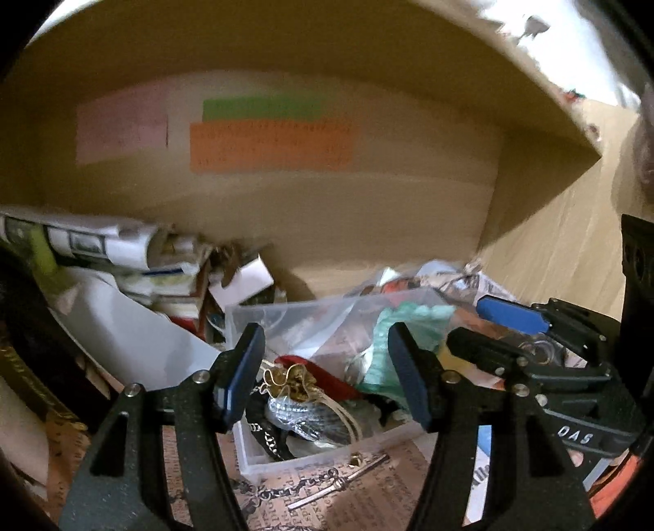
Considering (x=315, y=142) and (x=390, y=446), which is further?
(x=315, y=142)

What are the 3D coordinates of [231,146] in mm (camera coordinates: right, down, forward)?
(-115, -140, 262)

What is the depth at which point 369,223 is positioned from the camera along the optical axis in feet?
1.230

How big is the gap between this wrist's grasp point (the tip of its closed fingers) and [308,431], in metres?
0.094

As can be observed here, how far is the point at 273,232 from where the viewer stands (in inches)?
13.27

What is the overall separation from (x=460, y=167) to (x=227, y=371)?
44.3 centimetres

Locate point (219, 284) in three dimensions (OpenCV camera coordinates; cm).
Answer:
(-12.3, 2.3, 26.7)

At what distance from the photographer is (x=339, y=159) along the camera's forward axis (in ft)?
1.022

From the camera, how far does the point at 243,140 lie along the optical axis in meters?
0.263

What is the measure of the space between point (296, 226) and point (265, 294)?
0.101 meters

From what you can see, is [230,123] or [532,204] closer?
[230,123]

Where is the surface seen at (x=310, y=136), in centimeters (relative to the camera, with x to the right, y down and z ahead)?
(-2.1, -15.9, 28.4)

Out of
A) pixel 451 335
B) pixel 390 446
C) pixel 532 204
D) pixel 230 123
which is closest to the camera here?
pixel 451 335

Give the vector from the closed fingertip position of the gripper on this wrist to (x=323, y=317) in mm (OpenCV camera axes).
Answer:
(-4, 31, 175)

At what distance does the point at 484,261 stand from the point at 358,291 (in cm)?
28.7

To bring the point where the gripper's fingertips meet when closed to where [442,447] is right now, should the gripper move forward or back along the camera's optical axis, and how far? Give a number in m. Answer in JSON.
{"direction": "back", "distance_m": 0.084}

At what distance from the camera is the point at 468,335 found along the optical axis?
0.125 m

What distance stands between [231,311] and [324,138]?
0.232 meters

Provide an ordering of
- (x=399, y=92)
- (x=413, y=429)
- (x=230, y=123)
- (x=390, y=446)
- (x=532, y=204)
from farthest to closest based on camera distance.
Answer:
1. (x=532, y=204)
2. (x=399, y=92)
3. (x=230, y=123)
4. (x=390, y=446)
5. (x=413, y=429)

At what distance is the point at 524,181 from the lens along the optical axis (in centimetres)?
33.6

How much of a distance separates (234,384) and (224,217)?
27.1 cm

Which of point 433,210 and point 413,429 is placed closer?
point 413,429

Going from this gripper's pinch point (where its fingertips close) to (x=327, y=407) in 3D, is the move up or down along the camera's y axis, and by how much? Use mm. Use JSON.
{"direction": "down", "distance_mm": 71}

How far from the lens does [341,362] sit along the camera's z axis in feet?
0.948

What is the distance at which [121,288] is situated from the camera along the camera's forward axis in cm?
17.3

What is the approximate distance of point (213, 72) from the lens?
8.04 inches

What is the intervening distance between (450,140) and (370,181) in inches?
6.36
